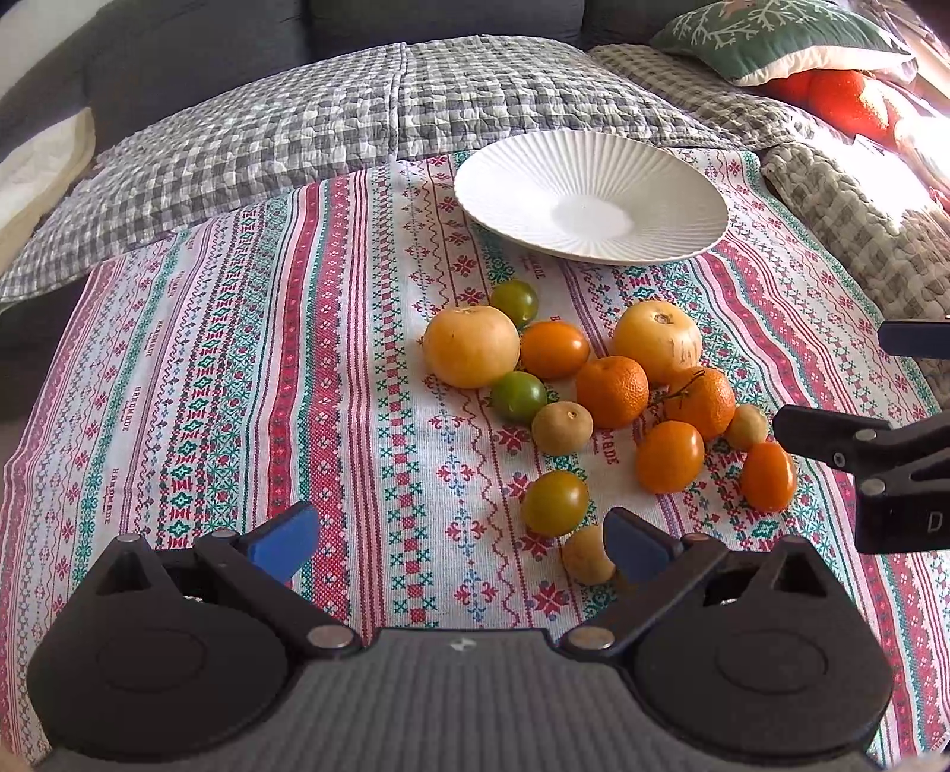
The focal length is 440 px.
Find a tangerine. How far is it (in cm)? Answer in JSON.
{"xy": [611, 384], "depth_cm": 20.4}
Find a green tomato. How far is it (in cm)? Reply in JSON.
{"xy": [516, 299], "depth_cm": 25.6}
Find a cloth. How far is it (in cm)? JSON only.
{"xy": [238, 368], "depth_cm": 26.9}
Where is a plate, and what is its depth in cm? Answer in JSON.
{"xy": [592, 196], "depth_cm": 33.7}
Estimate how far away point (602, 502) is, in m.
0.204
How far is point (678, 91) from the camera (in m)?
0.457
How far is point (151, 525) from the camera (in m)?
0.209
